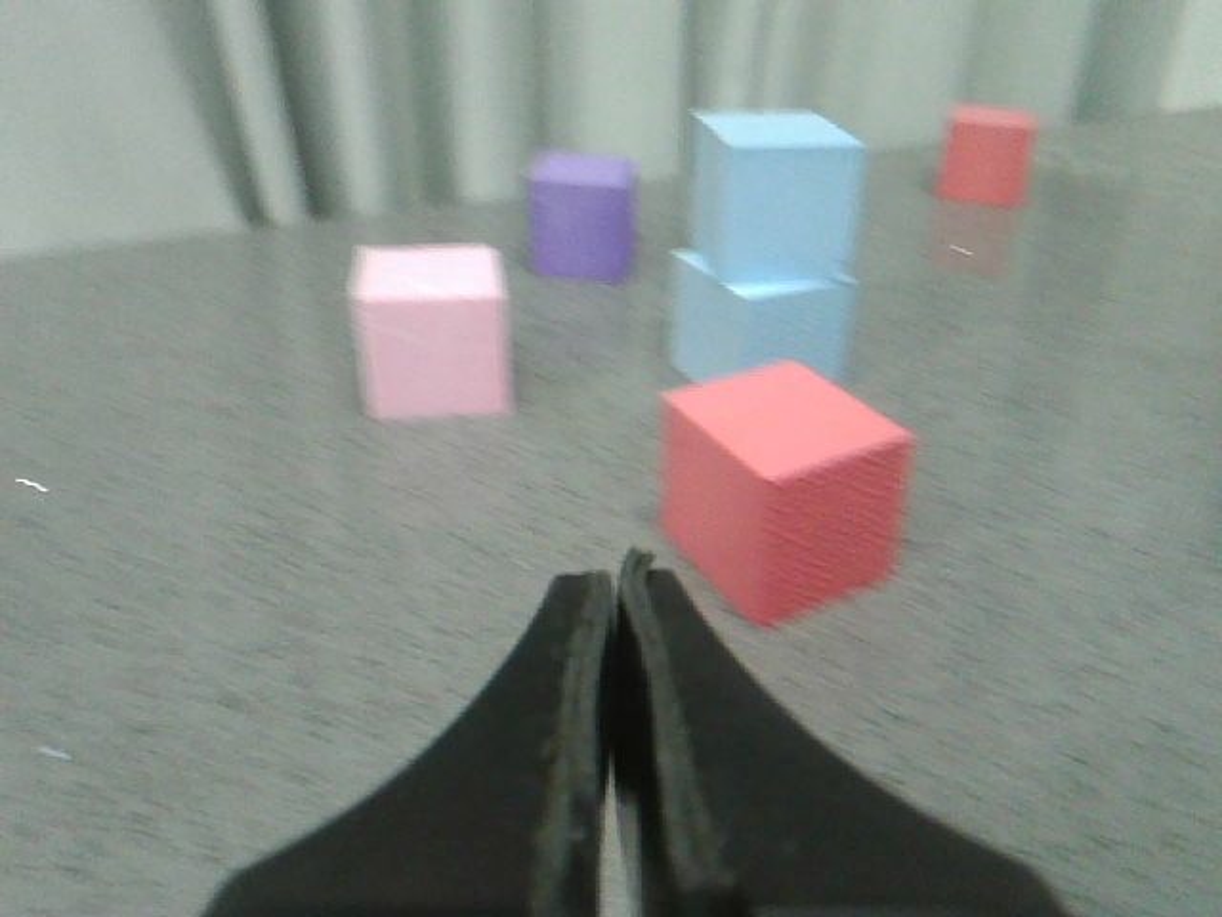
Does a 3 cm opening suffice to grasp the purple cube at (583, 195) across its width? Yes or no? No.
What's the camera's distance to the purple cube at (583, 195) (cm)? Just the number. 55.5
